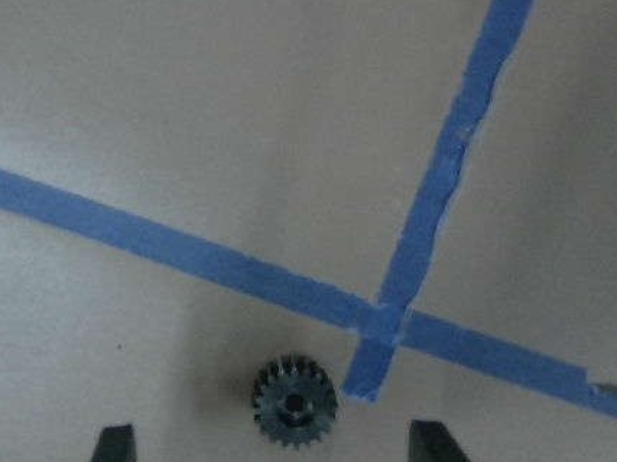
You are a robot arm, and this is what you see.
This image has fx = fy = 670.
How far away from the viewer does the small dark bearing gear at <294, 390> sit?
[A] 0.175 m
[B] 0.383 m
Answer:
A
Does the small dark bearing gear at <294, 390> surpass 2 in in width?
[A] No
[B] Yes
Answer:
A
